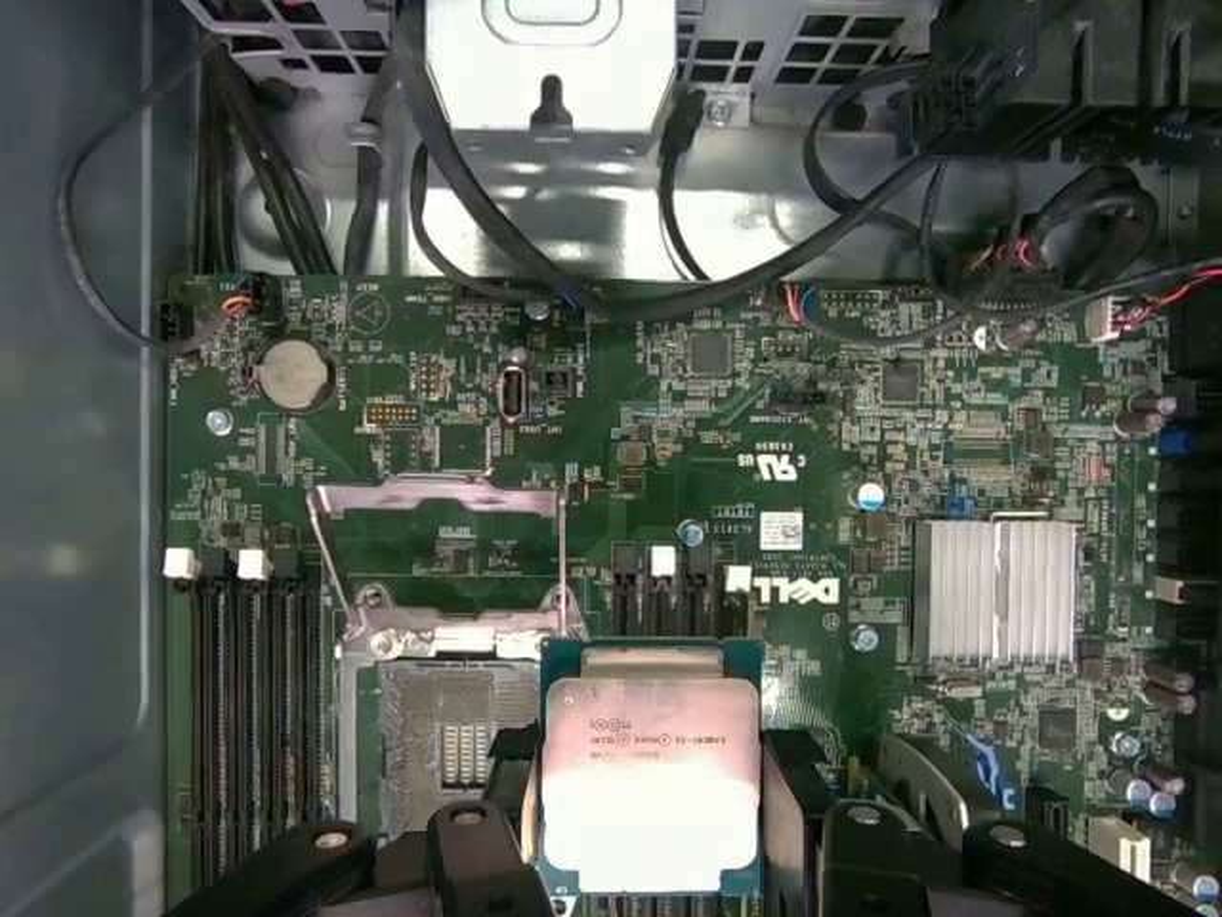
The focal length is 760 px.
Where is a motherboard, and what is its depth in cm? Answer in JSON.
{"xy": [388, 447], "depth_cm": 22.8}
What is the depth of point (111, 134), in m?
0.20
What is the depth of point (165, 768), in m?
0.23
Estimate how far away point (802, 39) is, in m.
0.21
